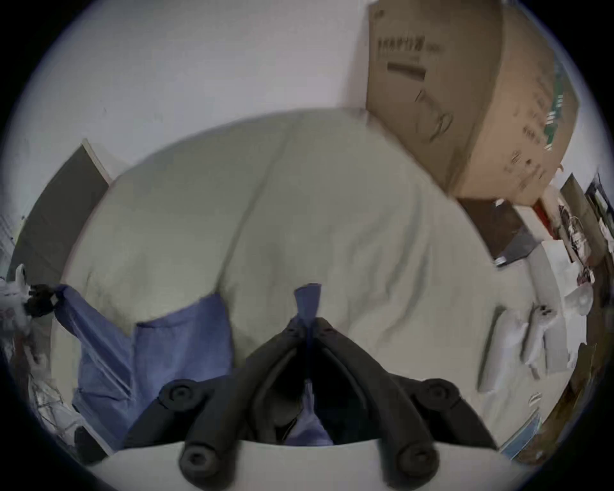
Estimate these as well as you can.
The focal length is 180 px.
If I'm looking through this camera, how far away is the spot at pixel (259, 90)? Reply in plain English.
Seen from the camera, the spot at pixel (259, 90) lies at a depth of 53.3 cm.
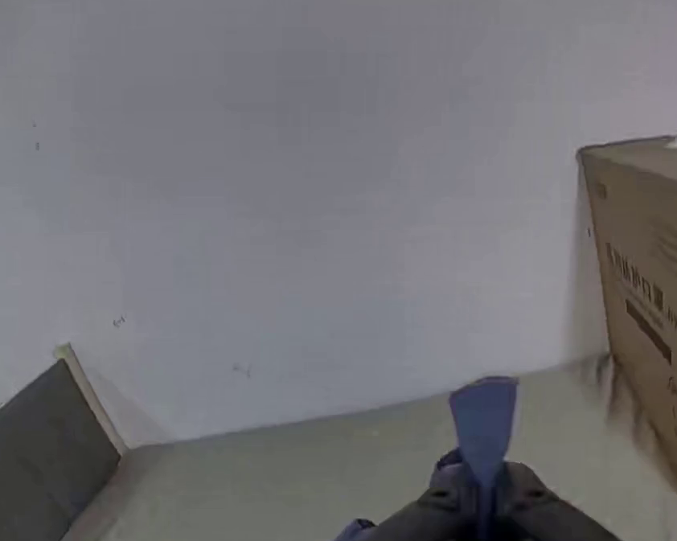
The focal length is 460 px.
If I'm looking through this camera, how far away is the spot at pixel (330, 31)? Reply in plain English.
Seen from the camera, the spot at pixel (330, 31) lies at a depth of 89.7 cm.
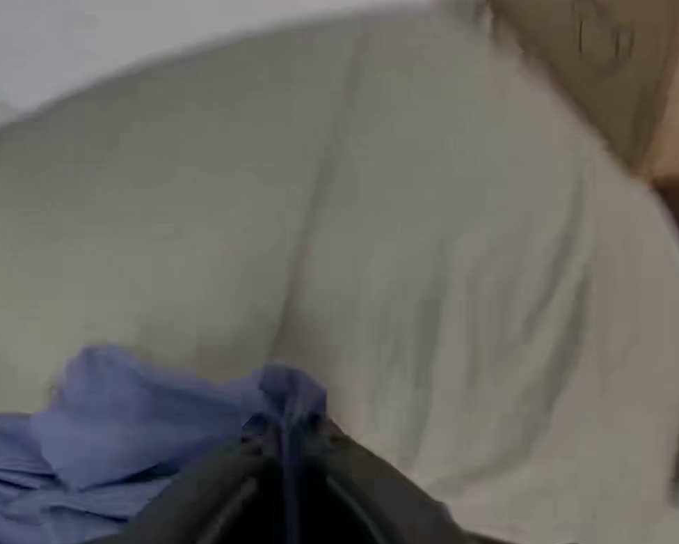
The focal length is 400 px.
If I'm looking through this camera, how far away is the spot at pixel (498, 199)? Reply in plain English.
Seen from the camera, the spot at pixel (498, 199) lies at a depth of 39.4 cm.
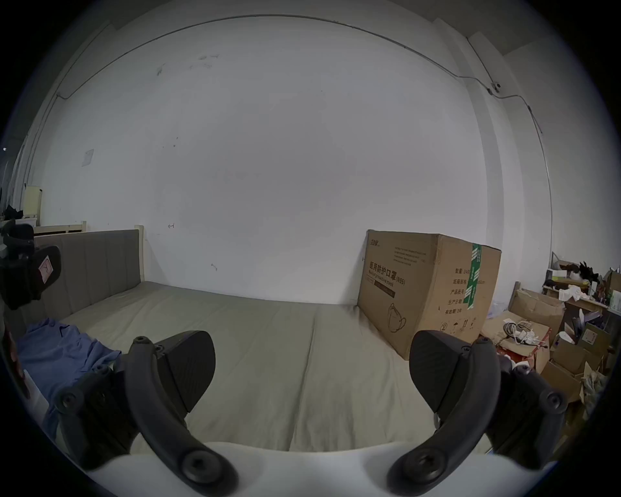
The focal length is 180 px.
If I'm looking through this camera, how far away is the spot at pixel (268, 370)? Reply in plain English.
Seen from the camera, the spot at pixel (268, 370) lies at a depth of 47.9 cm.
